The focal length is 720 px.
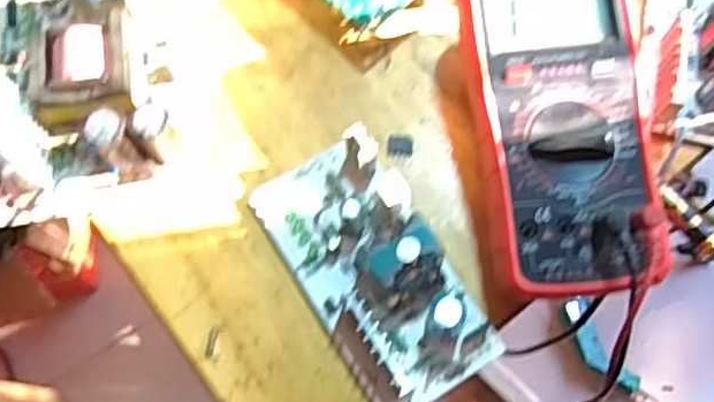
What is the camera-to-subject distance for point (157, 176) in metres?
0.414

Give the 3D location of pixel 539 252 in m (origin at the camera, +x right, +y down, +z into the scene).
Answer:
(0.091, 0.026, 0.353)

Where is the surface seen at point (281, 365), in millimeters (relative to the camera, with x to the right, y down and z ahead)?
(-39, 86, 381)

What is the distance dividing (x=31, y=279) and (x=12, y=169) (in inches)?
19.13

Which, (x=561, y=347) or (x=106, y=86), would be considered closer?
(x=106, y=86)

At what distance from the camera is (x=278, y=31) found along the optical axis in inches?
17.61

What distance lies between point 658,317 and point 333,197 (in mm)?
648

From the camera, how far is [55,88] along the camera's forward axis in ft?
1.282

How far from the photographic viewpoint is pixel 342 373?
0.375 meters

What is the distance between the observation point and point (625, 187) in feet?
1.170

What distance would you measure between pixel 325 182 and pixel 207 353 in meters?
0.110

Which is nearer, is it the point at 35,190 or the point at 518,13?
the point at 518,13

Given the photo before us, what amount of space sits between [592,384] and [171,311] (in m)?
0.650

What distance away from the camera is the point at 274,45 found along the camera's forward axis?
444 mm

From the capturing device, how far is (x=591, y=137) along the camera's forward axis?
35.6 centimetres

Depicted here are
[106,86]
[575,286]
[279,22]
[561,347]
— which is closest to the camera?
[575,286]

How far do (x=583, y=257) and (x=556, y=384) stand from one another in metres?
0.571

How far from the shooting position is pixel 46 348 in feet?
3.099

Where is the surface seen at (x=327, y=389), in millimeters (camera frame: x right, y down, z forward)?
(-15, 97, 374)

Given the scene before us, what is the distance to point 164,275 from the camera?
1.315 ft

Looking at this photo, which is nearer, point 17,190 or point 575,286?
point 575,286

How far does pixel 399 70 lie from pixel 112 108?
0.536 ft

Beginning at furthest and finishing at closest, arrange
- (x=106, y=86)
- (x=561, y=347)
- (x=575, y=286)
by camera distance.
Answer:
(x=561, y=347) → (x=106, y=86) → (x=575, y=286)
